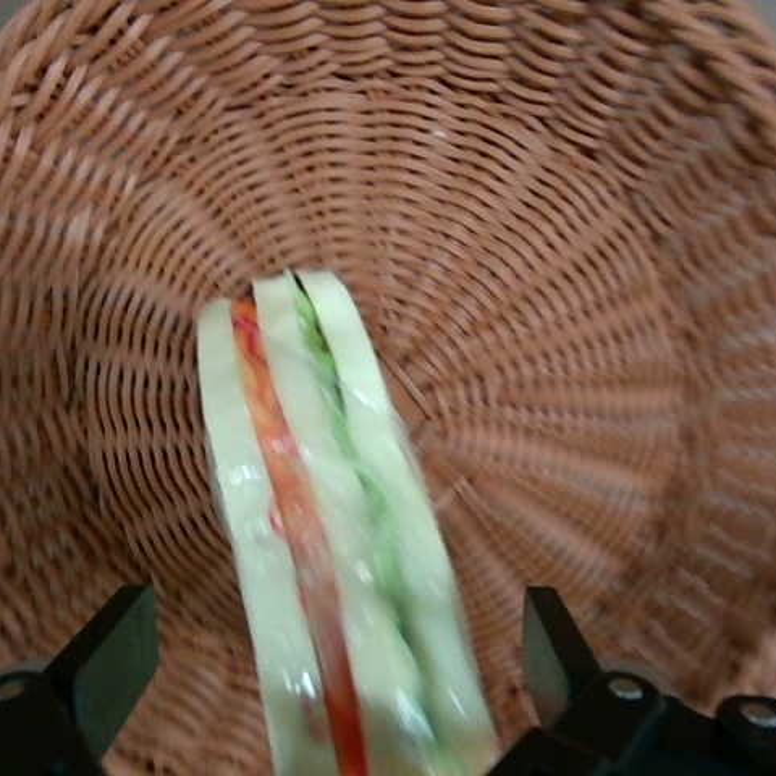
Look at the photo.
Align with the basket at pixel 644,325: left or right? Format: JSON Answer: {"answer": "right"}
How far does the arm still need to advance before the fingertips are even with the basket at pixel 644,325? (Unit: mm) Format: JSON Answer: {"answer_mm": 61}
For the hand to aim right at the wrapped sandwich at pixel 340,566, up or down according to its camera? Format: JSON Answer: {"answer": "up"}
